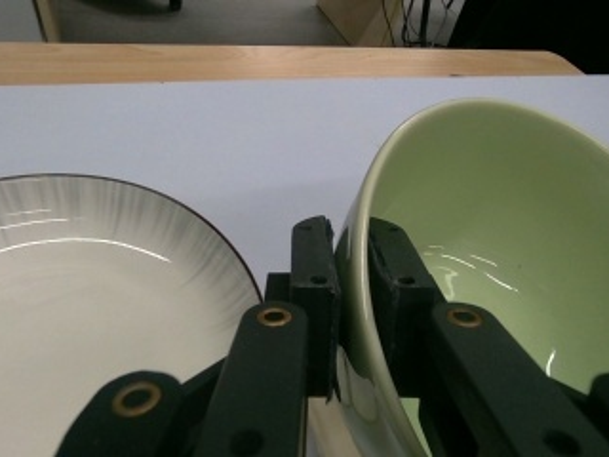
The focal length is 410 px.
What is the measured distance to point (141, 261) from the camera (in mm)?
203

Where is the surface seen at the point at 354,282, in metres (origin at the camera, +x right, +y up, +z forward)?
(0.010, -0.010, 0.078)

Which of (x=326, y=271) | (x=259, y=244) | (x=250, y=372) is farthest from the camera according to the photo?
(x=259, y=244)

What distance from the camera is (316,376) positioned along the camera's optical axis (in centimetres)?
7.5

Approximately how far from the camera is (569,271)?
0.386 feet

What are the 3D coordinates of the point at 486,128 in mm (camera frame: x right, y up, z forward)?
(46, 25, 105)

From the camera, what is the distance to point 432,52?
0.509 metres

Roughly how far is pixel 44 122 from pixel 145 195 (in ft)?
0.378

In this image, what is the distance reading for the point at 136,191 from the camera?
0.663 feet

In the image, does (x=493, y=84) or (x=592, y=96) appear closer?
(x=493, y=84)

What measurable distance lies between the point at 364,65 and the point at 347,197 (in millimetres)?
227

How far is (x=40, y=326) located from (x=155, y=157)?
4.90 inches

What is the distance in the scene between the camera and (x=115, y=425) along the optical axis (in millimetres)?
51

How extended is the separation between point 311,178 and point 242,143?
0.179 ft

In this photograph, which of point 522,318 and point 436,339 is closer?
point 436,339

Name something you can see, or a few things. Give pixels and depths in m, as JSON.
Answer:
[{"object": "bowl", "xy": [545, 248], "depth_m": 0.122}]

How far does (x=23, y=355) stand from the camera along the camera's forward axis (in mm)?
169

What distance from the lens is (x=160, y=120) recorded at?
0.936 ft
